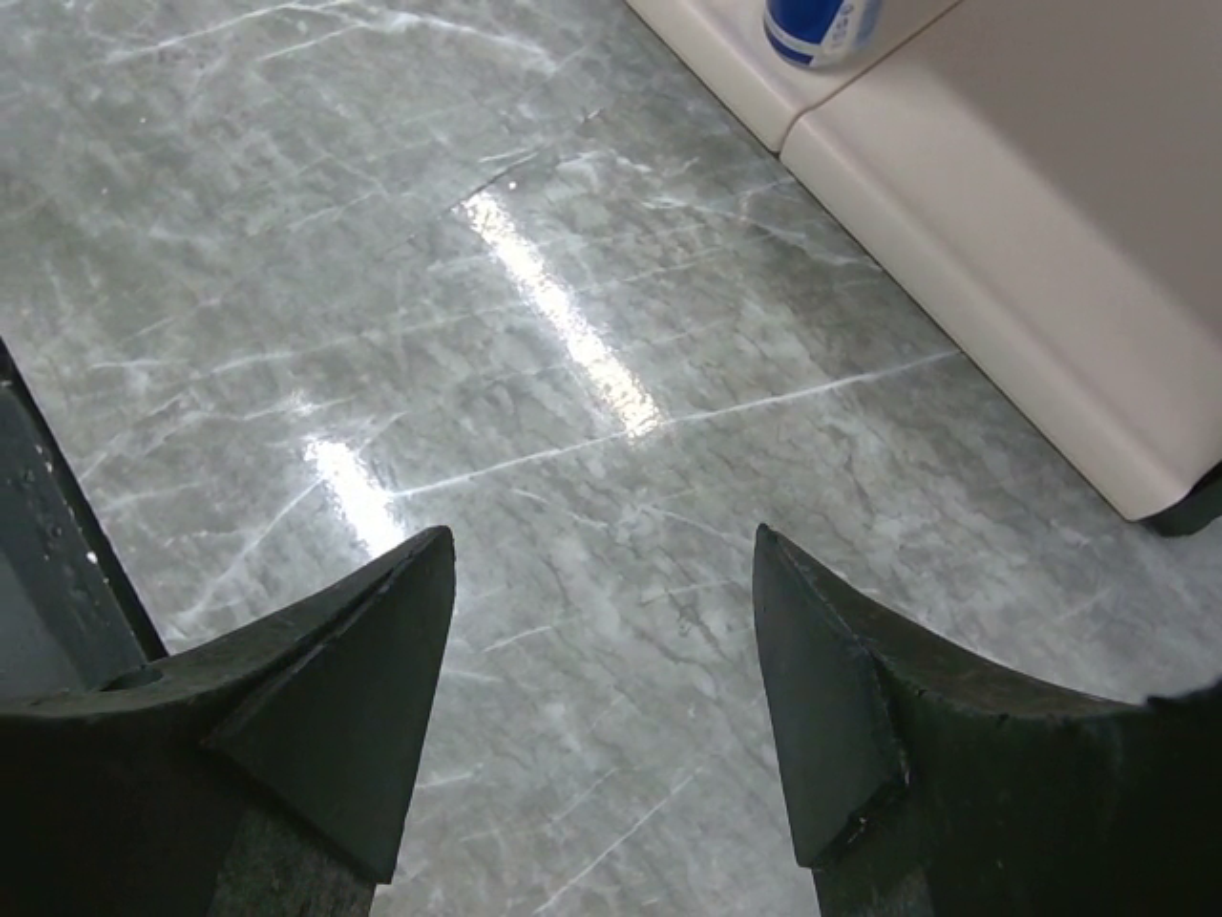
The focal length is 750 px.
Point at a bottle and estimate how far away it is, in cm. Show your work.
Position in the image: (812, 33)
Edge pixels: (768, 34), (869, 34)
Size in pixels = 869 - 768 = 101 px
True size ~ 4.5 cm
Distance = focal length * true size / size in pixels = 750 * 4.5 / 101 = 33.4 cm
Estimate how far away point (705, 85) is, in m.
0.379
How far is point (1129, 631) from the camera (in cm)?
31.3
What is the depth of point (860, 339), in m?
0.348
